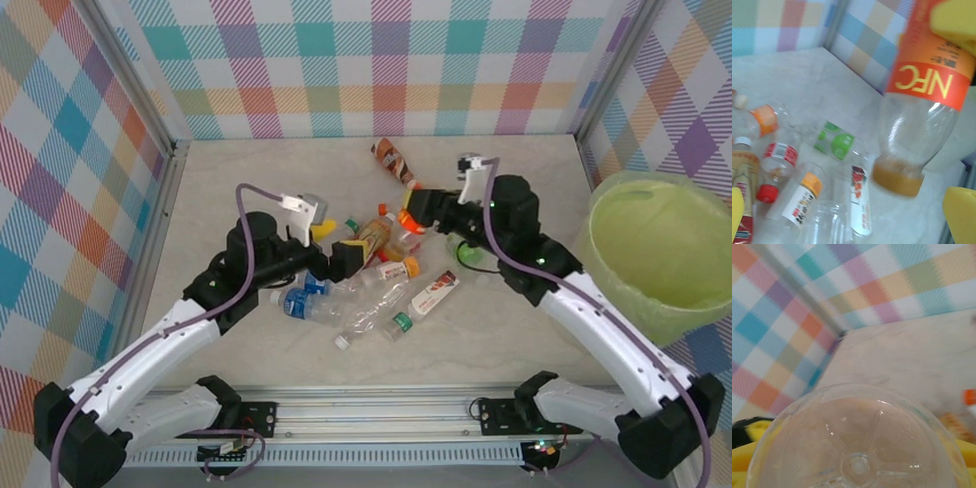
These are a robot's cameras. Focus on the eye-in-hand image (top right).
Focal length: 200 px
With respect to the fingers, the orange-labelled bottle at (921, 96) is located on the right.
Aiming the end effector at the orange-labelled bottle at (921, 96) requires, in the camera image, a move up.
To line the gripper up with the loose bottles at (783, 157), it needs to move 0.100 meters left.
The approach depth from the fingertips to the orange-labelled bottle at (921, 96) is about 0.060 meters.
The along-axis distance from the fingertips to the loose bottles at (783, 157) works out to 0.214 meters.
